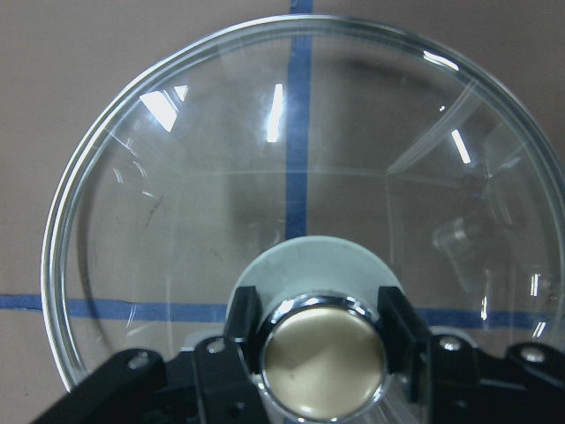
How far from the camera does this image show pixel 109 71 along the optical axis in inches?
7.58

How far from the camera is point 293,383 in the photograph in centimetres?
11.9

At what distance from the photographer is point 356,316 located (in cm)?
12.0

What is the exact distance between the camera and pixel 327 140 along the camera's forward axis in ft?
0.61

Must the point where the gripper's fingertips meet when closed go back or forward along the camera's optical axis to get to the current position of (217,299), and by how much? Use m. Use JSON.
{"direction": "forward", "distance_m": 0.044}

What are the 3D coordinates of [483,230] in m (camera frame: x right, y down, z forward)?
(0.088, 0.009, 0.188)

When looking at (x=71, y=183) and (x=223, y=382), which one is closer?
(x=223, y=382)

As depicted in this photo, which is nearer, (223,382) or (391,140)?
(223,382)

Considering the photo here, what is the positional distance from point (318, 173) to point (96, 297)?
12.6 cm

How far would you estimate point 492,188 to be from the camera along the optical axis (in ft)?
0.60

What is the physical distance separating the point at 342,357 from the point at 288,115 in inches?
4.27

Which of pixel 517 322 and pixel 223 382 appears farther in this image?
pixel 517 322

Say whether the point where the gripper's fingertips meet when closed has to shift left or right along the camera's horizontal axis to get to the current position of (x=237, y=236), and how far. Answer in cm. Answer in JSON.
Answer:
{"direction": "left", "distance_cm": 3.6}

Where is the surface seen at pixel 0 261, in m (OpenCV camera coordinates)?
(-0.149, 0.026, 0.212)

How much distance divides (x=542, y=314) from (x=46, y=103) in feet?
0.84

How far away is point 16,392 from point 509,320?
0.854 feet

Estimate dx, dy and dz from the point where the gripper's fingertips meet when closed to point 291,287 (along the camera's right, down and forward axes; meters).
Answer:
(-0.011, -0.014, -0.025)

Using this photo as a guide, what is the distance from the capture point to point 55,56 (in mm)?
193

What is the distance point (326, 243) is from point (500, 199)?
0.09m

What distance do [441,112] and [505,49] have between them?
0.134ft

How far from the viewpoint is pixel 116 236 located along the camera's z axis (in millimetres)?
198

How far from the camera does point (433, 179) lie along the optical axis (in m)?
0.19

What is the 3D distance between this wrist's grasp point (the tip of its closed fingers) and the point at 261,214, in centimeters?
5.6

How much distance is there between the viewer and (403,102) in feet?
0.59

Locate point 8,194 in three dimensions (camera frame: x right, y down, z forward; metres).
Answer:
(-0.141, -0.008, 0.206)

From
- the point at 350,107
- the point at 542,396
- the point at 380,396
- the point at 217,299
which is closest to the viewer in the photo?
the point at 542,396

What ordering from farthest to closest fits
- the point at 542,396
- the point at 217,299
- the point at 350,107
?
the point at 217,299 > the point at 350,107 > the point at 542,396
